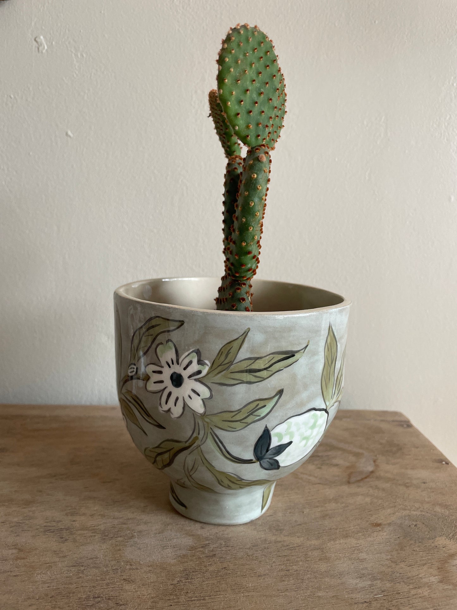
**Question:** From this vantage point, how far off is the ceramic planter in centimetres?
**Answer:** 35 cm

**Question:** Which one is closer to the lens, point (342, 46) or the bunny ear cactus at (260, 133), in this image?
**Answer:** The bunny ear cactus at (260, 133)

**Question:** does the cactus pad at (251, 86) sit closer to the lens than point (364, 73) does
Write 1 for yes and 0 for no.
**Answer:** 1

